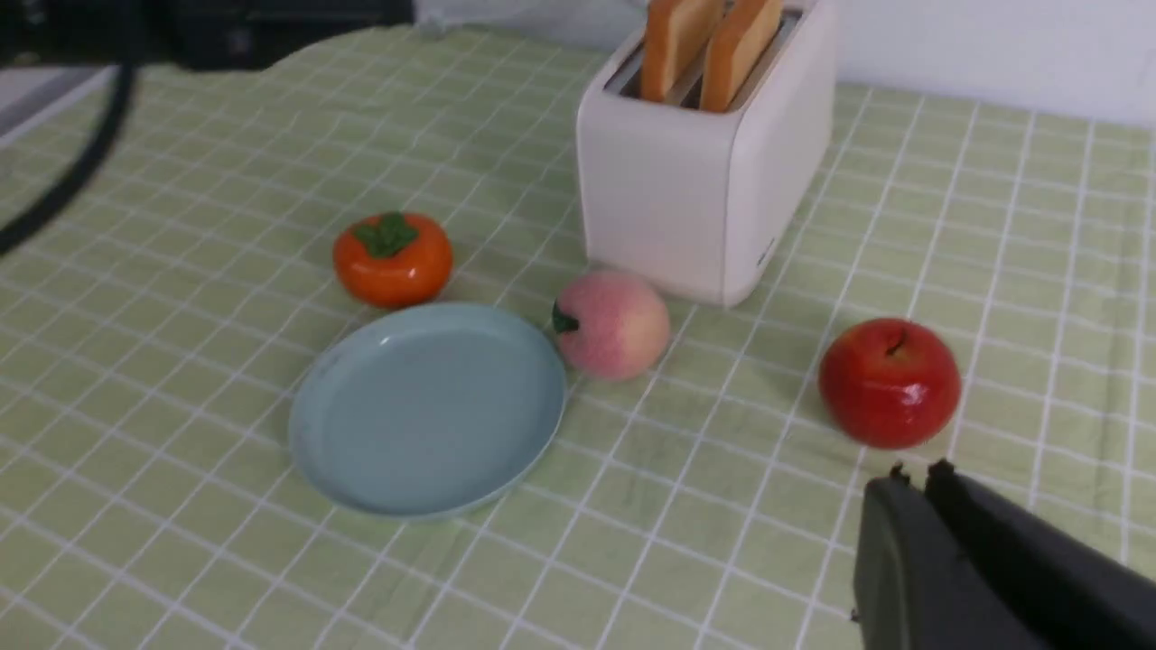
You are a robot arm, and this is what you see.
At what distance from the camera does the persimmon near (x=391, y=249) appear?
About 60.8 cm.

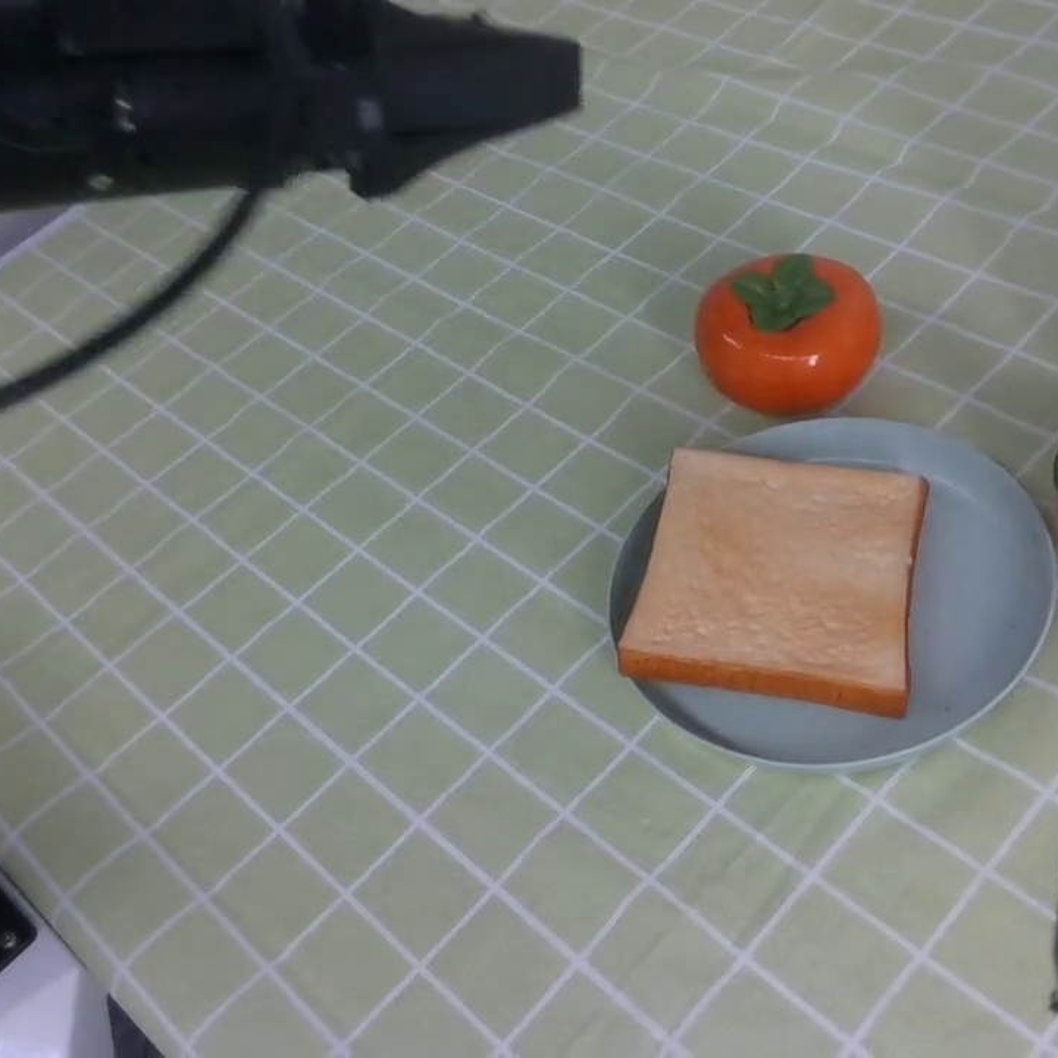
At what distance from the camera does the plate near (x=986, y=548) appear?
About 56.9 cm.

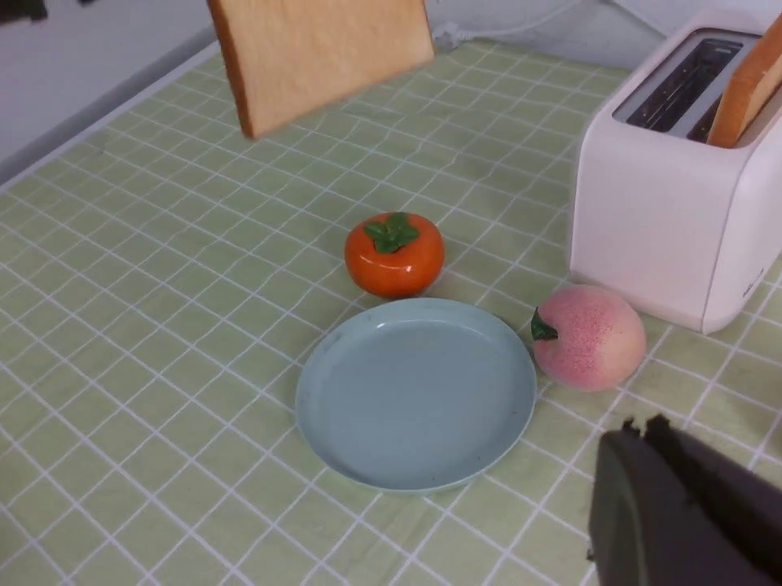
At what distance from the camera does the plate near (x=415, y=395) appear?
About 58.5 cm.

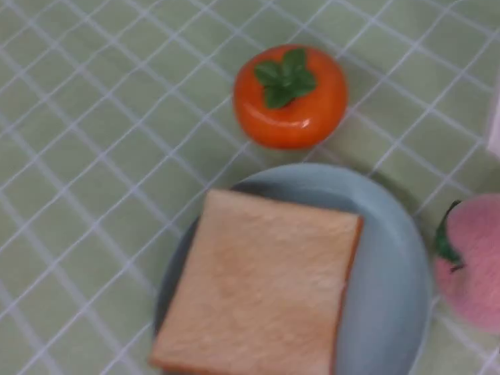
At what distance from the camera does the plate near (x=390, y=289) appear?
About 41.6 cm.

